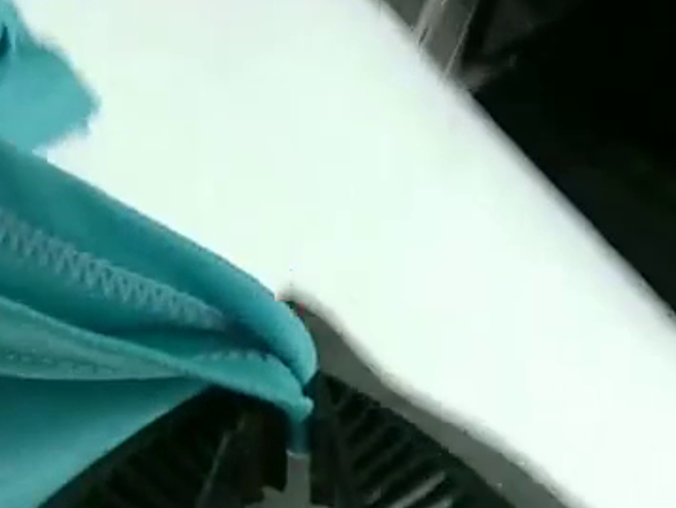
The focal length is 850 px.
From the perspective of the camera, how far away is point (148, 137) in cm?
32.3

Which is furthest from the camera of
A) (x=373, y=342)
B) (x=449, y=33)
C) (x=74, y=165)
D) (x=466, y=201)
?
(x=449, y=33)

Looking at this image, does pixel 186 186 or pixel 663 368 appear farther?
pixel 663 368

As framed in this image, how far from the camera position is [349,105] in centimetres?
39.5

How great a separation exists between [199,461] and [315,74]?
0.974 ft

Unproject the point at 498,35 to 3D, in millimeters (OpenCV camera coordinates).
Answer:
(341, -464, 1822)

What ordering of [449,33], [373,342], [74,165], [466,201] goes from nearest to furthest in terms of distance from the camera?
[74,165] → [373,342] → [466,201] → [449,33]

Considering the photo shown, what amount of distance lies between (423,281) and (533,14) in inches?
66.04

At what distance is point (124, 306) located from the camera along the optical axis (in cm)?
13.4

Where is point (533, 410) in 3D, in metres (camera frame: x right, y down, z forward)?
(0.093, 0.075, 0.407)

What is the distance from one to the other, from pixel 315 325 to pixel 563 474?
179 millimetres

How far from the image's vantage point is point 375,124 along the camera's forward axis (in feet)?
1.320

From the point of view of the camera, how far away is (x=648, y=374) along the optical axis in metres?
0.475

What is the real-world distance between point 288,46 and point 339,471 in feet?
0.983

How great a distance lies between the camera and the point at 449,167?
1.395 ft

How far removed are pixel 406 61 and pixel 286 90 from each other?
84mm

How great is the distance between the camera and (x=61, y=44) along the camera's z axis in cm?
31.3

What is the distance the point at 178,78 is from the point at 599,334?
10.28 inches

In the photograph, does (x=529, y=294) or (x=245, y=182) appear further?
(x=529, y=294)

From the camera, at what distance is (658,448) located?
459mm

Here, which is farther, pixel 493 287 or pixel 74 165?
pixel 493 287

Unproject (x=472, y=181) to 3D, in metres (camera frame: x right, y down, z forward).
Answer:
(0.068, -0.037, 0.433)

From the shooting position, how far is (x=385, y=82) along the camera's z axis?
0.415 m
